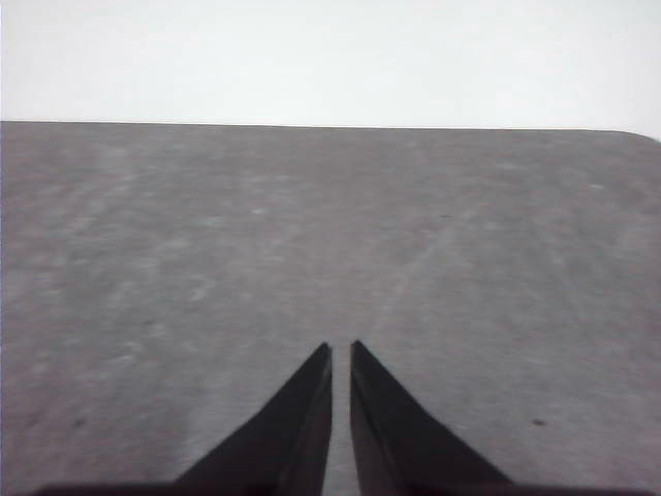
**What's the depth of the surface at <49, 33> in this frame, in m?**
0.618 m

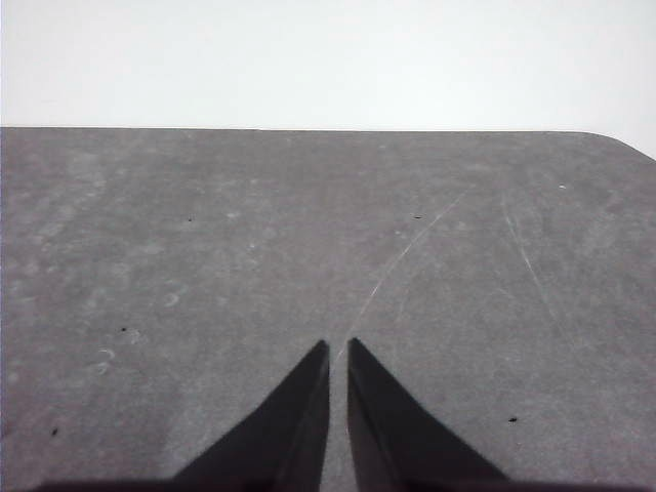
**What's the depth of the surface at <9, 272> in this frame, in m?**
0.365 m

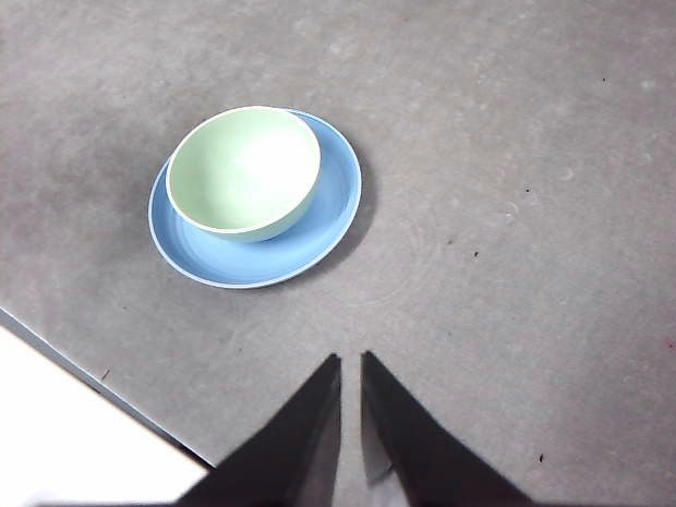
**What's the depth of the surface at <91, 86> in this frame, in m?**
0.594 m

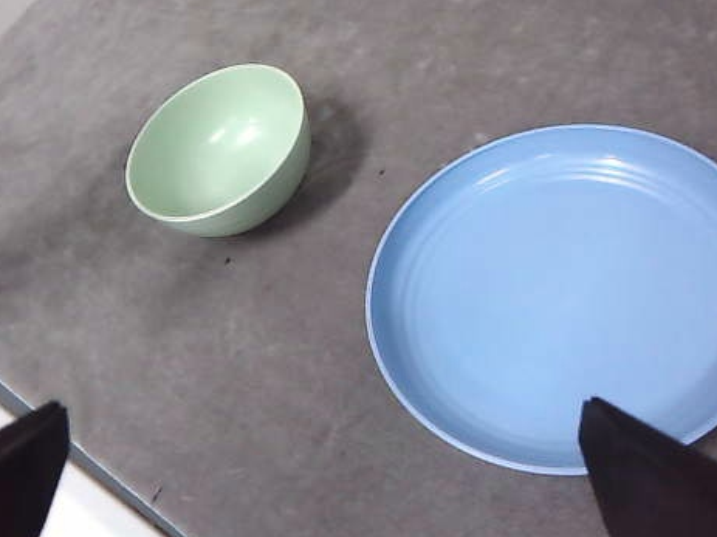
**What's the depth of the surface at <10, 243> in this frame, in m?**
0.578 m

